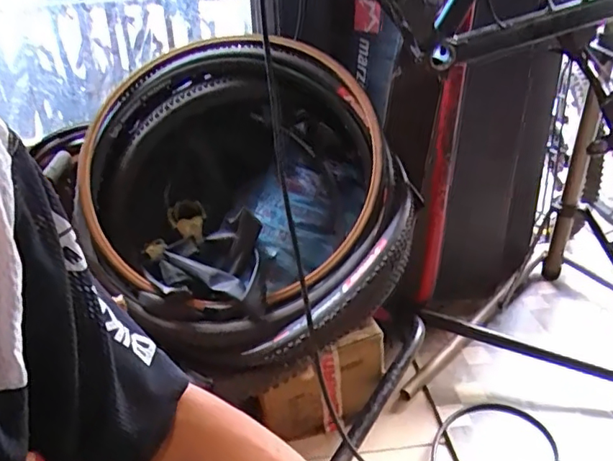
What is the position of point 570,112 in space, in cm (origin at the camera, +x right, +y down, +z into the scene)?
(109.9, -49.3, 230.7)

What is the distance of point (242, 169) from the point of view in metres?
1.353

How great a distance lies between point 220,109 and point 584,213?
3.426 ft

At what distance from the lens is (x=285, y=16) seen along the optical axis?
53.91 inches

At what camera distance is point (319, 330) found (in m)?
1.041

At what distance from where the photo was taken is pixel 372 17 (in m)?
1.244

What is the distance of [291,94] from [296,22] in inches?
8.87

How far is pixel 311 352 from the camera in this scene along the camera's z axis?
3.517ft

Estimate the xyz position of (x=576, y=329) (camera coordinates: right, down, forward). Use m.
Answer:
(0.737, 0.270, 1.511)

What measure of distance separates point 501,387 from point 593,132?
2.100 ft

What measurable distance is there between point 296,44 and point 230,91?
0.180m

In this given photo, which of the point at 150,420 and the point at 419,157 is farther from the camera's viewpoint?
the point at 419,157

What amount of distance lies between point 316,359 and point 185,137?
61.7cm

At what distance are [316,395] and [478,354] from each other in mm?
505

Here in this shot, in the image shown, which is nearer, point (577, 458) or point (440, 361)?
point (577, 458)

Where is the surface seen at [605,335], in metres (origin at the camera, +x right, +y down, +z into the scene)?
(0.802, 0.281, 1.484)

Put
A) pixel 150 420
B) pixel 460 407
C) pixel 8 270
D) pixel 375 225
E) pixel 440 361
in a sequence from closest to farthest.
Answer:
pixel 8 270 < pixel 150 420 < pixel 375 225 < pixel 460 407 < pixel 440 361

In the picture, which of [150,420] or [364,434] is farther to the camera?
[364,434]

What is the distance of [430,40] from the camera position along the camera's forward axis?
815mm

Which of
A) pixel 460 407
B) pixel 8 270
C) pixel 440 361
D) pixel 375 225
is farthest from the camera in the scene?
pixel 440 361

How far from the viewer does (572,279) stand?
1.669 metres

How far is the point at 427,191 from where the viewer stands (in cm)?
126.8

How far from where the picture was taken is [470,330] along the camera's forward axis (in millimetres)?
1373
